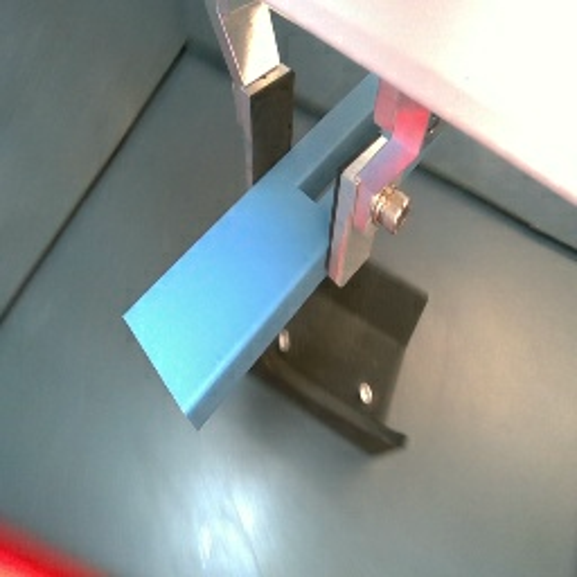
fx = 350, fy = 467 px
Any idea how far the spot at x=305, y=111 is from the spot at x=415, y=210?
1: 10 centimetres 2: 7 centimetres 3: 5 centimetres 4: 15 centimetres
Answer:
4
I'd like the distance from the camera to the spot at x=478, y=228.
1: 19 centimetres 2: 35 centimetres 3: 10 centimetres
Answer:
2
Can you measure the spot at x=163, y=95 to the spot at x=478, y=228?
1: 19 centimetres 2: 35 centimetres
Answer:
2
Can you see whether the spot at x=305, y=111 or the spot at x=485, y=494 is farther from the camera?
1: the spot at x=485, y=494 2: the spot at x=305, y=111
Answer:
2
